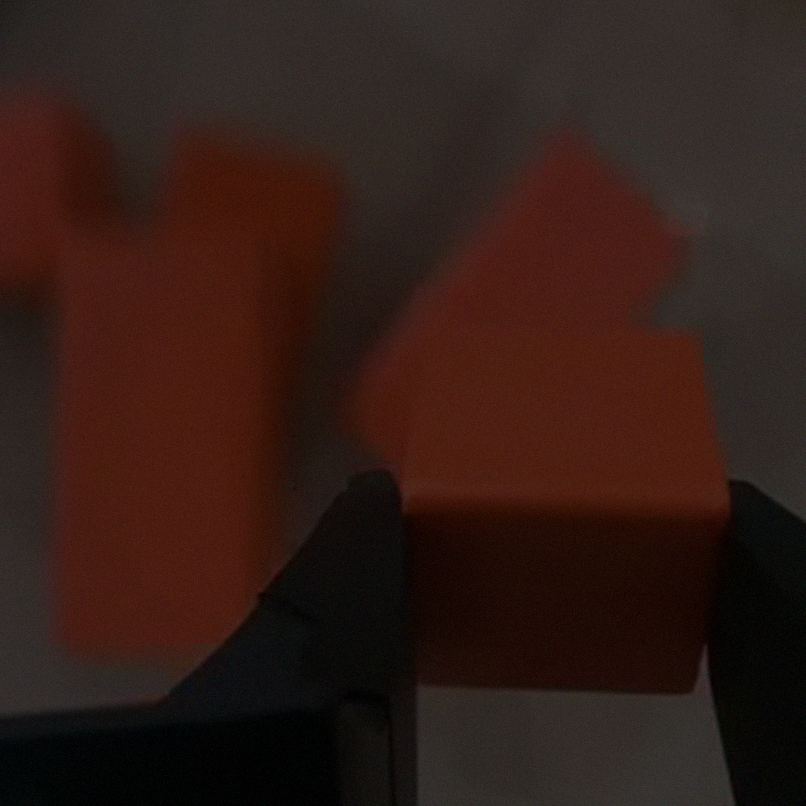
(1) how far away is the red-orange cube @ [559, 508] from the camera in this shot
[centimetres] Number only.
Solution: 9.3
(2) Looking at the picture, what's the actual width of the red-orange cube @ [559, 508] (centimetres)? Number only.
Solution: 2.9
